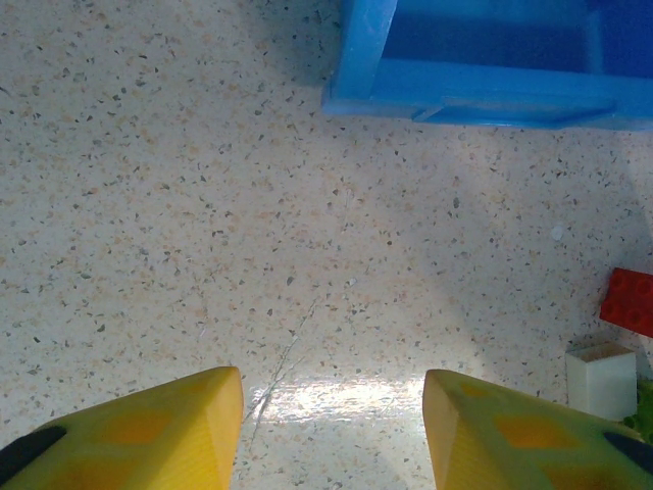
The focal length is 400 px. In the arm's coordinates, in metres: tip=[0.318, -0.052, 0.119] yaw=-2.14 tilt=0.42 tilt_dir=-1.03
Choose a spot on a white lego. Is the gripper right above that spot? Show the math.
White lego: pixel (603, 380)
Where the gripper would land: (290, 292)
Error right in the picture ≈ 0.171 m
Error up in the picture ≈ -0.054 m
Picture right, in the arm's axes = (cos(yaw), sin(yaw)) = (cos(-2.14), sin(-2.14)) = (-0.539, -0.842)
Picture up, in the arm's axes = (-sin(yaw), cos(yaw)) = (0.842, -0.539)
Move = error right × picture right + error up × picture up = 0.171 × (-0.539, -0.842) + (-0.054) × (0.842, -0.539) = (-0.138, -0.115) m
New position = tip + move = (0.318, -0.052) + (-0.138, -0.115) = (0.180, -0.167) m
Length of the move = √((-0.138)² + (-0.115)²) = 0.180 m
Lined up (within 0.02 m)? 0.180 ≥ 0.02, so no
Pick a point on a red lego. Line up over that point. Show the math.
Red lego: pixel (633, 301)
Where the gripper would land: (290, 292)
Error right in the picture ≈ 0.183 m
Error up in the picture ≈ -0.009 m
Picture right, in the arm's axes = (cos(yaw), sin(yaw)) = (cos(-2.14), sin(-2.14)) = (-0.539, -0.842)
Picture up, in the arm's axes = (-sin(yaw), cos(yaw)) = (0.842, -0.539)
Move = error right × picture right + error up × picture up = 0.183 × (-0.539, -0.842) + (-0.009) × (0.842, -0.539) = (-0.106, -0.149) m
New position = tip + move = (0.318, -0.052) + (-0.106, -0.149) = (0.212, -0.201) m
Length of the move = √((-0.106)² + (-0.149)²) = 0.183 m
Lined up before the move (within 0.02 m)? 0.183 ≥ 0.02, so no
